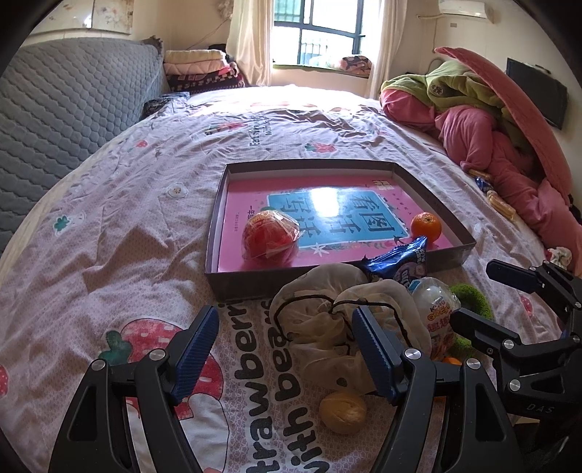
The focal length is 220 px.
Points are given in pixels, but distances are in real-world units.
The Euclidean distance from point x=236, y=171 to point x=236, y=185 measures one inch.
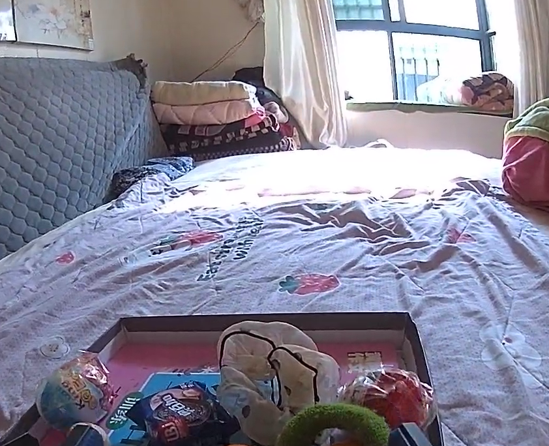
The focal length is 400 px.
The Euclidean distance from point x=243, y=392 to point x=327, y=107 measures one hundred two inches.
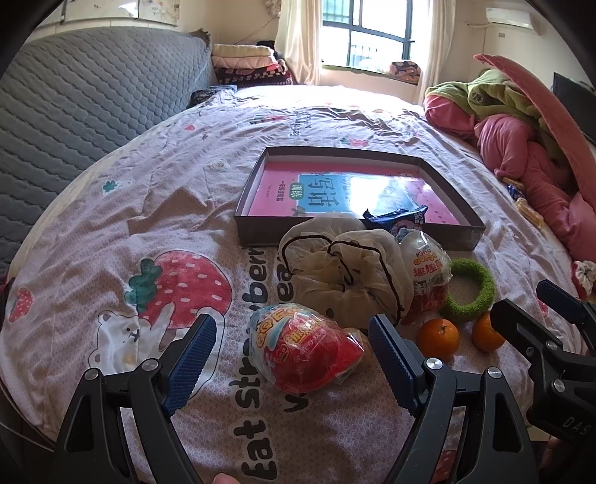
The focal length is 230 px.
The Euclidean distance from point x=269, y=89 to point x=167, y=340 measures fifty-eight inches.
